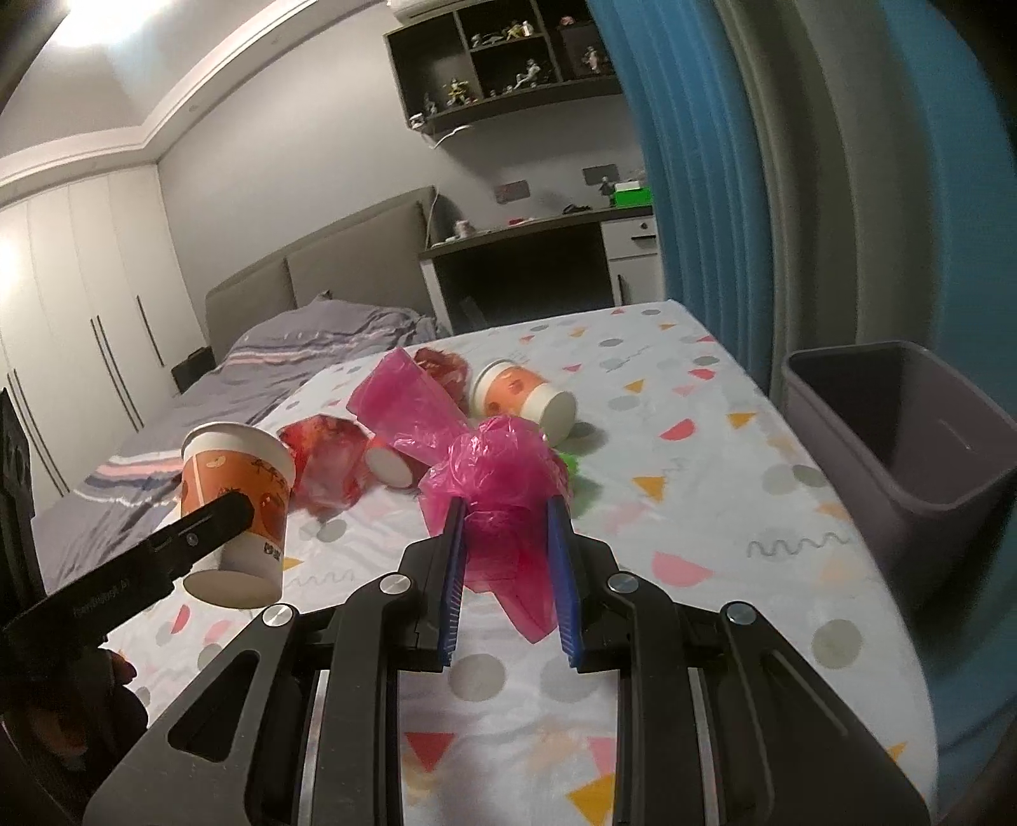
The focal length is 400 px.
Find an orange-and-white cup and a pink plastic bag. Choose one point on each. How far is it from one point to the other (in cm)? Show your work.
Orange-and-white cup: at (506, 388), depth ≈ 35.3 cm
Pink plastic bag: at (400, 403), depth ≈ 15.1 cm
Gap across the image ≈ 4.6 cm
Depth gap = 35.3 - 15.1 = 20.2 cm
Straight-line distance = √(gap across the image² + depth gap²) = √(4.6² + 20.2²) = 20.7 cm
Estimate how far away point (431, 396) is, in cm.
15.1
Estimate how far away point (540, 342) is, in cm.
61.2
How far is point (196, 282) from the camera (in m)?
2.191
